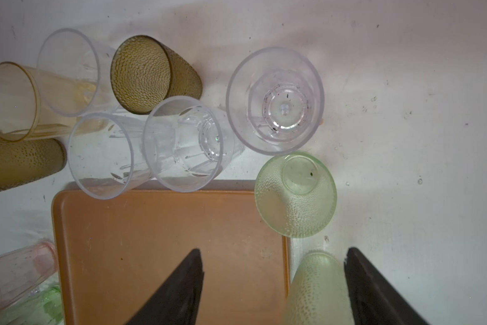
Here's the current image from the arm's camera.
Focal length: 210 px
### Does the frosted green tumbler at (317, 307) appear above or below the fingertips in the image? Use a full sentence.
In the image, the frosted green tumbler at (317, 307) is below the fingertips.

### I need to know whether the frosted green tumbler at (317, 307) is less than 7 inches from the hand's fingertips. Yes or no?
Yes

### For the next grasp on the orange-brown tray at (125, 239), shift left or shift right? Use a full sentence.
Relative to the gripper, the orange-brown tray at (125, 239) is on the left.

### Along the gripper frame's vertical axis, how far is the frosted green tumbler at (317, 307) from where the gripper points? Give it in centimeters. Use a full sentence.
The gripper's vertical error to the frosted green tumbler at (317, 307), expressed in its own frame, is 10.8 centimeters down.

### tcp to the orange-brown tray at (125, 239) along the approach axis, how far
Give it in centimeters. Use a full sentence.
Along the gripper's pointing direction, the orange-brown tray at (125, 239) lies ahead of the fingertips by 16.5 centimeters.

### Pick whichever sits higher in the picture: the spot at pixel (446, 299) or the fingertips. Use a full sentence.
In the picture, the fingertips appear higher than the spot at pixel (446, 299).

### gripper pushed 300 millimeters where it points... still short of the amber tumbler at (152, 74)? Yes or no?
No

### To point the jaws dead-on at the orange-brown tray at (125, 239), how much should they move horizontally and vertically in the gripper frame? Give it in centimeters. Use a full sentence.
The alignment correction needed for the orange-brown tray at (125, 239) in the gripper's frame is 21.9 centimeters to the left and 18.3 centimeters down.

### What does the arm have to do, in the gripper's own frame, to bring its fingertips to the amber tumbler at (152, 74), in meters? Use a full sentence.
In the end effector's frame, the offset from the fingertips to the amber tumbler at (152, 74) is 0.115 meters to the left, 0.048 meters up and 0.154 meters forward.

